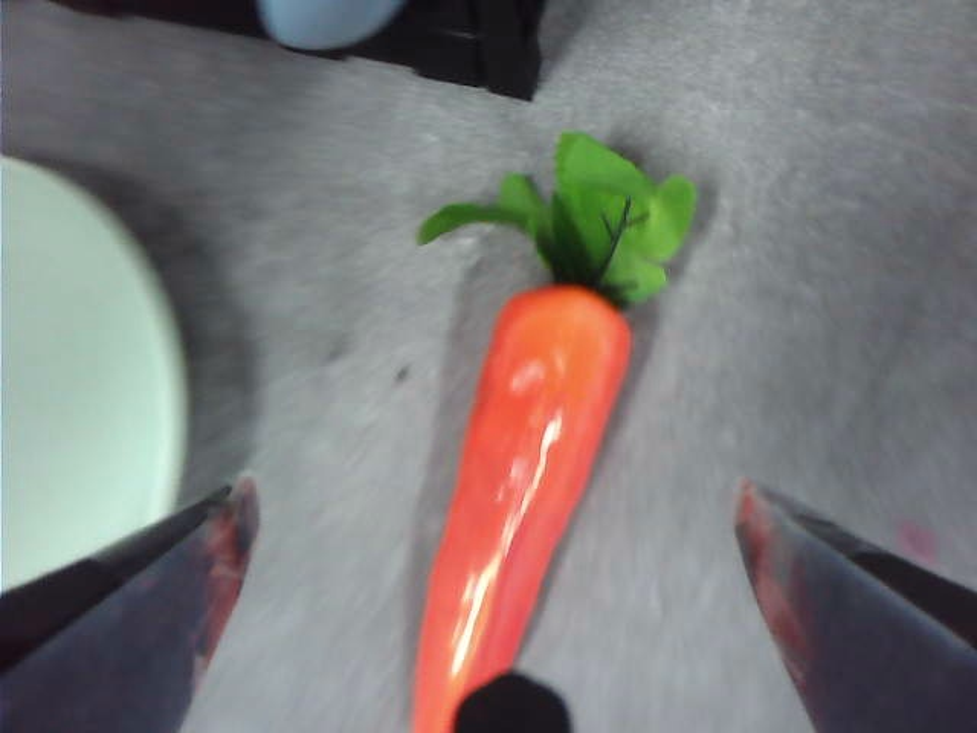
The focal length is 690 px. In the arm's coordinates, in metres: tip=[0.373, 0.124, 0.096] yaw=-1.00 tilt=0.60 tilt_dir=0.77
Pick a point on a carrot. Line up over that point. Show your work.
Carrot: at (527, 460)
Where the gripper would land: (522, 502)
Offset right in the image ≈ 0.001 m
Offset up in the image ≈ 0.011 m
Image right, in the arm's axes = (cos(yaw), sin(yaw)) = (cos(-1.00), sin(-1.00)) = (0.540, -0.841)
Image up, in the arm's axes = (-sin(yaw), cos(yaw)) = (0.841, 0.540)
Move = offset right × image right + offset up × image up = 0.001 × (0.540, -0.841) + 0.011 × (0.841, 0.540) = (0.010, 0.005) m
Goal = tip + move = (0.373, 0.124) + (0.010, 0.005) = (0.383, 0.129) m
Length of the move = √(0.010² + 0.005²) = 0.011 m
Lined up before the move (within 0.02 m)? 0.011 < 0.02, so yes
